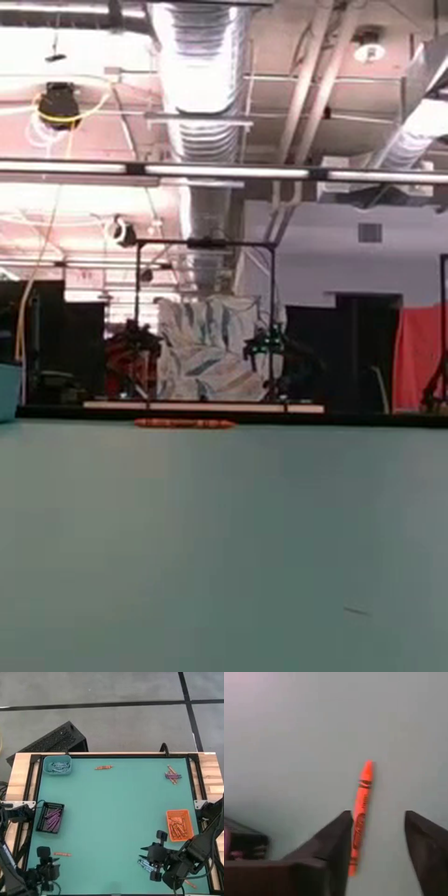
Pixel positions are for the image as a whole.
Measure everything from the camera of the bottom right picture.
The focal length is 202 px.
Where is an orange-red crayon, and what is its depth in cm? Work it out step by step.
Pixel: (361, 809)
Edge pixels: (349, 875), (368, 760)
Span in the image = sqrt((368 - 349)^2 + (875 - 760)^2) = 117 px
Real span: about 8.7 cm
Distance = focal length * real span / span in the image = 202 * 8.7 / 117 = 15.0 cm
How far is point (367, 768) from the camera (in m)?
0.15
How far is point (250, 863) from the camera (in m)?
0.04
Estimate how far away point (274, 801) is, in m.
0.19
